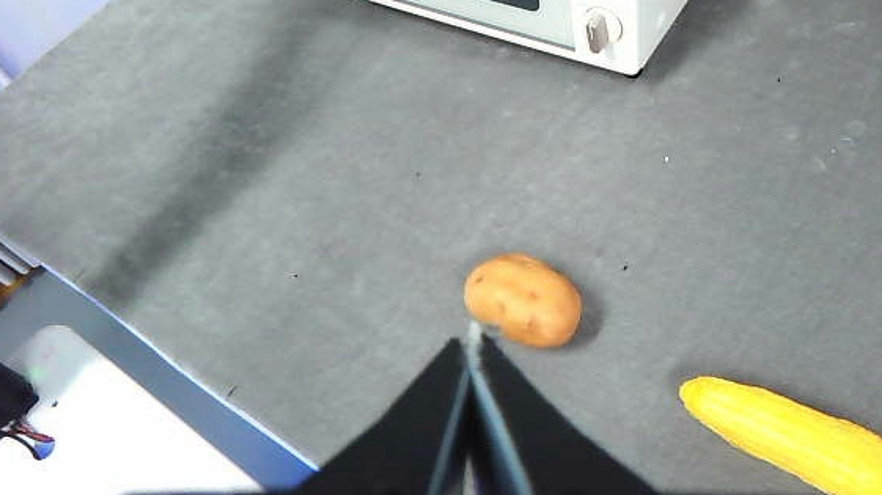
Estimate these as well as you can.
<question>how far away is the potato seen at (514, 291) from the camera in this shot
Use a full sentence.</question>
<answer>As far as I can tell, the potato seen at (514, 291) is 50.9 centimeters from the camera.</answer>
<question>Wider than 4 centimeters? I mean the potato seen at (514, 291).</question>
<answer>yes</answer>
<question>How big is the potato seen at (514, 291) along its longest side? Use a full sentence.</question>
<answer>End to end, the potato seen at (514, 291) spans about 8.7 centimeters.</answer>
